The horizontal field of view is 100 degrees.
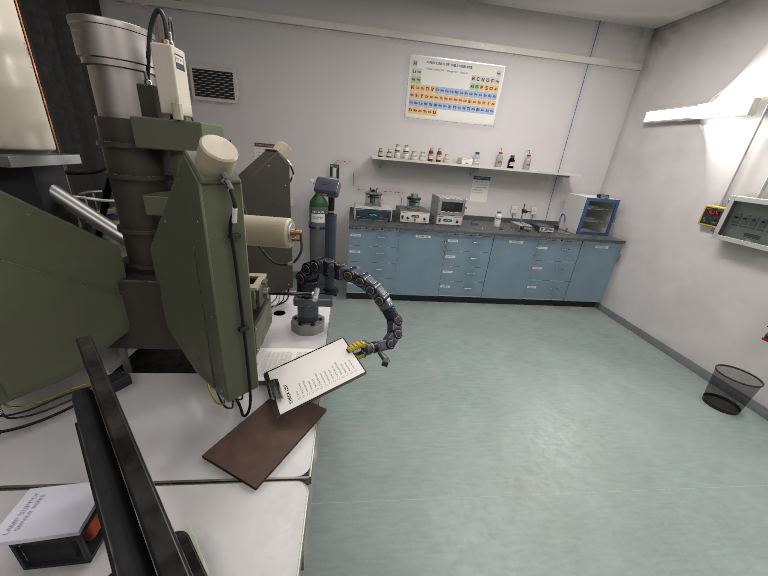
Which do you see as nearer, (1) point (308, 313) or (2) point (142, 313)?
(2) point (142, 313)

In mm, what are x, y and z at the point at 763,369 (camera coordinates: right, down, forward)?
(2837, 609, 2409)

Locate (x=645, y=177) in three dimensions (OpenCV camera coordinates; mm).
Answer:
(2784, -1176, 3431)

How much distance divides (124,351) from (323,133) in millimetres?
3004

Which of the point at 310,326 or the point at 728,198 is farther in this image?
the point at 728,198

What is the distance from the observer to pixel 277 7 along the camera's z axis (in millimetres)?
3038

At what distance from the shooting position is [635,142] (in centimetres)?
356.9

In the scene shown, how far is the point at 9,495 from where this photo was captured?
777 millimetres

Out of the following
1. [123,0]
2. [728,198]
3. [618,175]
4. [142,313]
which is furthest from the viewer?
[618,175]

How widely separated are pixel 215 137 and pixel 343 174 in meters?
3.13

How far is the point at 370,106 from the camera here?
11.270 ft

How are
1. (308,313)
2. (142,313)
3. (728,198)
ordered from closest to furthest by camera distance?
(142,313), (308,313), (728,198)

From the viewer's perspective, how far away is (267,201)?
1.46m

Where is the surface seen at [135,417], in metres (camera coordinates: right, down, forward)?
(-0.784, 0.408, 1.017)

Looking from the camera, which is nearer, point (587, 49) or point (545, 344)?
point (545, 344)

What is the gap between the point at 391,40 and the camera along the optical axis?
10.573ft

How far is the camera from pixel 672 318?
3092 millimetres

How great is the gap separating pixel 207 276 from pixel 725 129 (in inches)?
159.24

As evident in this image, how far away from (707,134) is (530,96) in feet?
5.29

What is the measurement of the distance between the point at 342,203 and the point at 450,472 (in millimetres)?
2989

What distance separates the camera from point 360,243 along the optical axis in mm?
3373

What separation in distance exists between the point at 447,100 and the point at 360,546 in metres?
3.84

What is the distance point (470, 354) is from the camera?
9.334 ft
